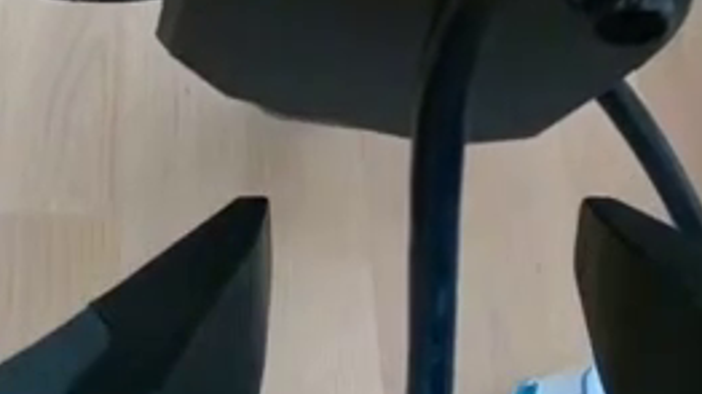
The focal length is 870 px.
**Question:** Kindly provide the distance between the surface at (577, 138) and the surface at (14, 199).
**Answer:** 23.6 centimetres

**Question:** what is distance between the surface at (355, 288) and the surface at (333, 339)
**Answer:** 2.1 centimetres

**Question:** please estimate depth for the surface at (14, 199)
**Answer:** 30.7 centimetres

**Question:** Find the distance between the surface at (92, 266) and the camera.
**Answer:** 30.9 centimetres

